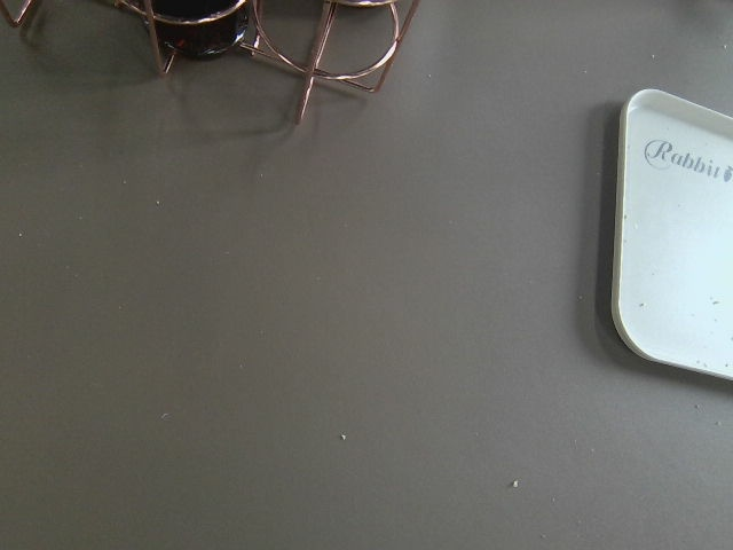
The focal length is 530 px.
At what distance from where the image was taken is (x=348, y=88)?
371 mm

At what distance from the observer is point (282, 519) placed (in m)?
0.29

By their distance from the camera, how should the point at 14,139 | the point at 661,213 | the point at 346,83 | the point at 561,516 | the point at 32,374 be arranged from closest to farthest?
the point at 32,374 → the point at 14,139 → the point at 561,516 → the point at 346,83 → the point at 661,213

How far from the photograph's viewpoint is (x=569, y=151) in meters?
0.41

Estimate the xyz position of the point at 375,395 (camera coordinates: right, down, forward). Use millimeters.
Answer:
(5, 71, 323)

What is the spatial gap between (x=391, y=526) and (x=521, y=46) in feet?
1.19

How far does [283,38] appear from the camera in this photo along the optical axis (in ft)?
1.21

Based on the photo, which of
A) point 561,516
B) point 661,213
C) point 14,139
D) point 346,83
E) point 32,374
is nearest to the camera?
point 32,374

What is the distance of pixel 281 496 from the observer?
0.29m

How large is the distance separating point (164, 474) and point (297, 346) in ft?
0.32

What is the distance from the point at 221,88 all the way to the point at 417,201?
148 mm

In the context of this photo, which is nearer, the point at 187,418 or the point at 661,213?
the point at 187,418

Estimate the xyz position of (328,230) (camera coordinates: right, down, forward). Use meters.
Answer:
(-0.025, -0.030, 0.341)

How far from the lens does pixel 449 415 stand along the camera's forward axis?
0.33m

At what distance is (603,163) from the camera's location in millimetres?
412

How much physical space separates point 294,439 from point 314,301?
8.1cm

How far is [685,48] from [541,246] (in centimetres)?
25.7

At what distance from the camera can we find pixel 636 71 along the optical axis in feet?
1.46

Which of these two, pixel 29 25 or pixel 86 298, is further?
pixel 29 25

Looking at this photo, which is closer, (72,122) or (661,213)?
(72,122)

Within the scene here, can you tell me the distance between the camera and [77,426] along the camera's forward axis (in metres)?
0.28

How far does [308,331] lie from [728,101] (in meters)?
0.43

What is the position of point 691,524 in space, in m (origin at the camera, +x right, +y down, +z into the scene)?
(0.218, 0.166, 0.356)
